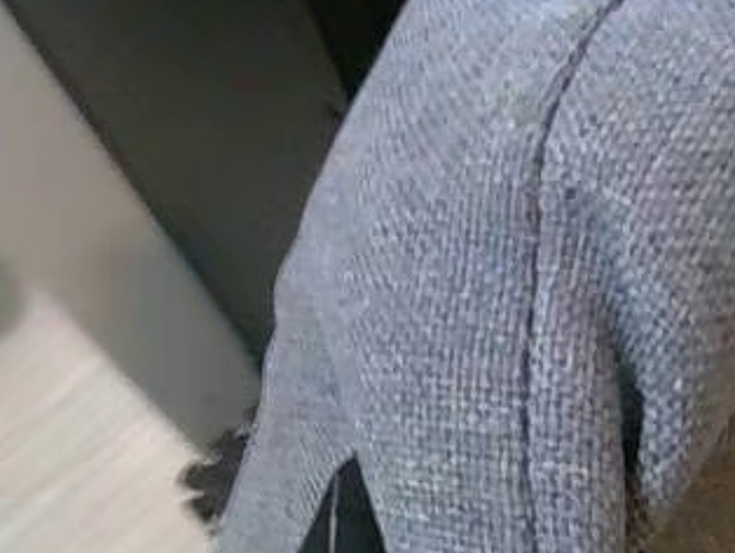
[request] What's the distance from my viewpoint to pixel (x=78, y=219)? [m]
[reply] 0.827 m
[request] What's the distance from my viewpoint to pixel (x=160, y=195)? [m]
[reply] 0.764 m
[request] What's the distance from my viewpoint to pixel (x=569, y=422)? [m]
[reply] 0.067 m
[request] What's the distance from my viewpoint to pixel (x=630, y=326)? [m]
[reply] 0.070 m
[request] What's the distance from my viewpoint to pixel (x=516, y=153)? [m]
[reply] 0.074 m
